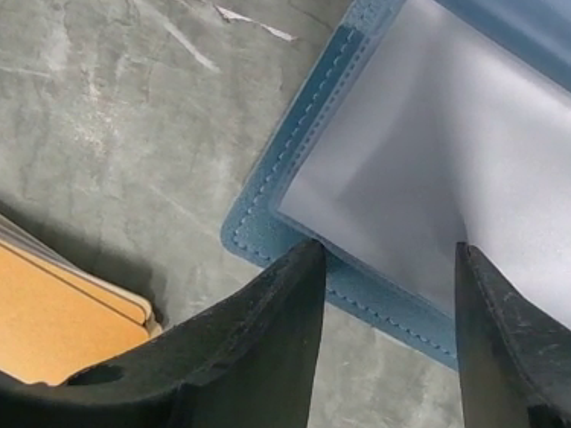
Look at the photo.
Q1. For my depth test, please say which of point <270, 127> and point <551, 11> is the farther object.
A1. point <270, 127>

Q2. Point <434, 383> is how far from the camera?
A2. 0.183 m

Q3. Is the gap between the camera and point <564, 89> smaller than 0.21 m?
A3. yes

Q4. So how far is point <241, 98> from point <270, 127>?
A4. 0.009 m

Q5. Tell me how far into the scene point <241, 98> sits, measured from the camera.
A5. 0.157 m

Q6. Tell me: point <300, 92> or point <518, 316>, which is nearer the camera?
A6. point <518, 316>

